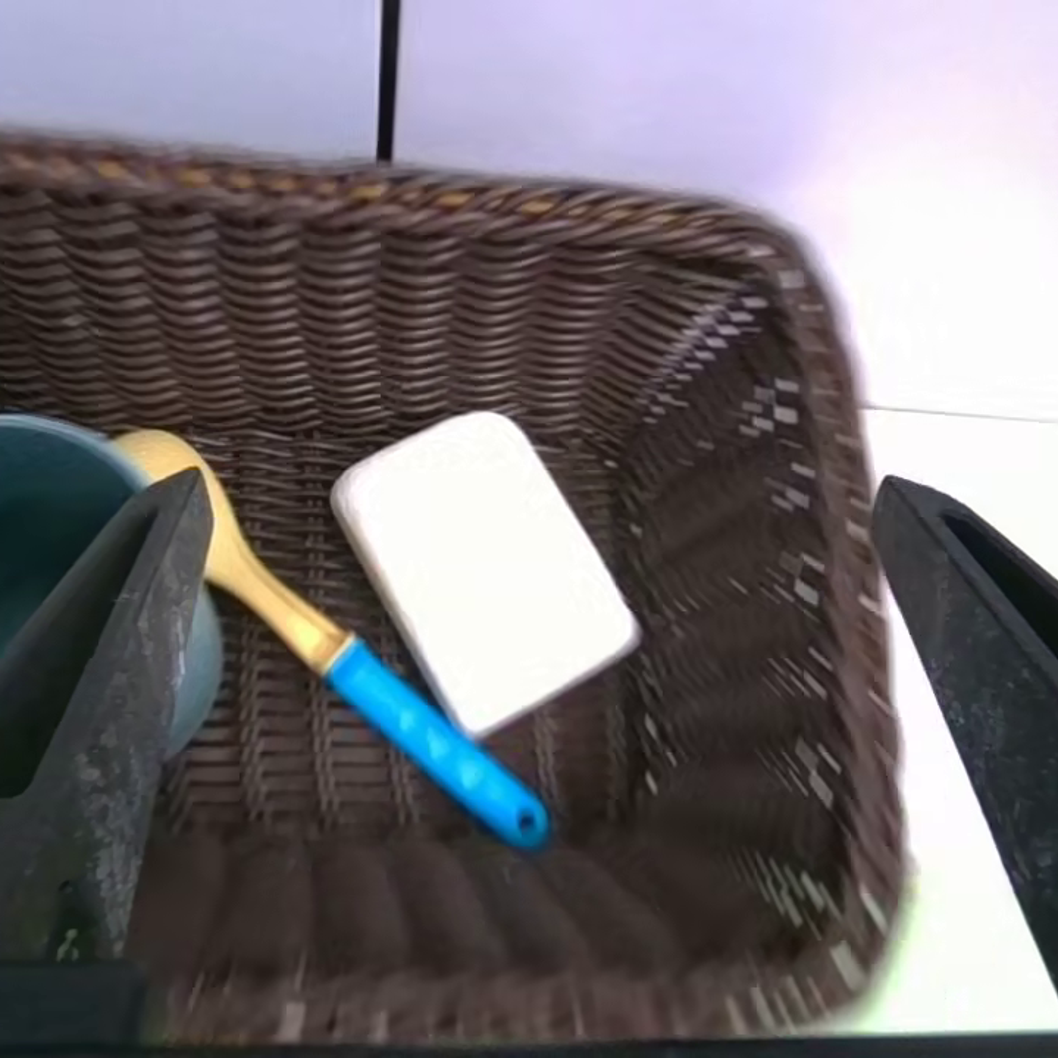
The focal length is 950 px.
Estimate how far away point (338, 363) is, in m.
0.289
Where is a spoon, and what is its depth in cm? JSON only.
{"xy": [497, 798], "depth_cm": 27.5}
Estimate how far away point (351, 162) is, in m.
0.241
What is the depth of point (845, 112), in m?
0.221
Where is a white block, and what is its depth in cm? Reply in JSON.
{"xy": [478, 553], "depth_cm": 28.2}
